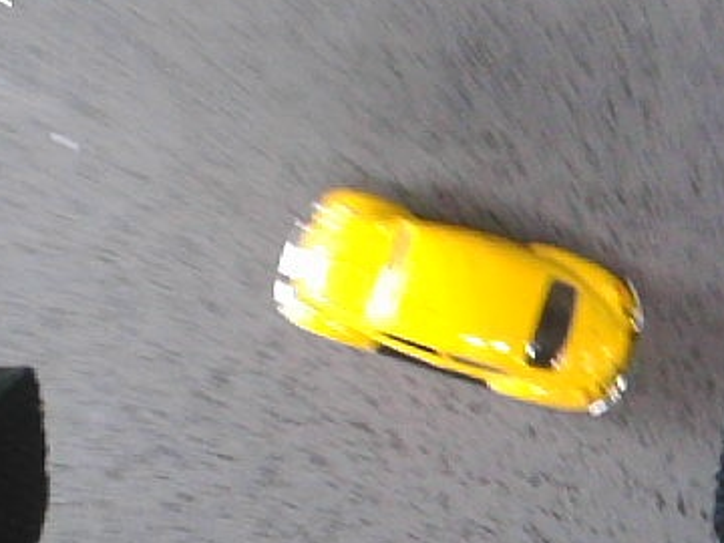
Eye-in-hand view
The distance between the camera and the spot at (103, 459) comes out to 13 inches.
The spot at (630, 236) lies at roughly 12 inches from the camera.
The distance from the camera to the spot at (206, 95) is 14 inches.
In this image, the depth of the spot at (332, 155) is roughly 13 inches.
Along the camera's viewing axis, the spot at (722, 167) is 12 inches out.
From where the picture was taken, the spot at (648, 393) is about 12 inches away.
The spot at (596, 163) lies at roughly 12 inches from the camera.
